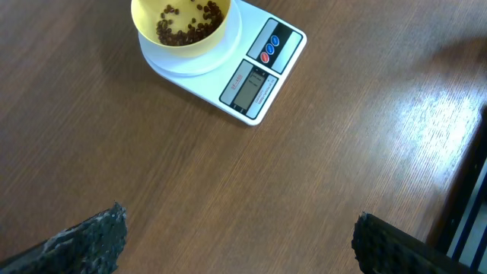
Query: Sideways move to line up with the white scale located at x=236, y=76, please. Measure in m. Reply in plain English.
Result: The horizontal offset in the image from the tool tip to the white scale located at x=236, y=76 is 0.010 m to the left.
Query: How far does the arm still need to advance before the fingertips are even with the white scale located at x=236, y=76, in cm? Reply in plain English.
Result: In the gripper's forward direction, the gap from the tips to the white scale located at x=236, y=76 measures 26.3 cm.
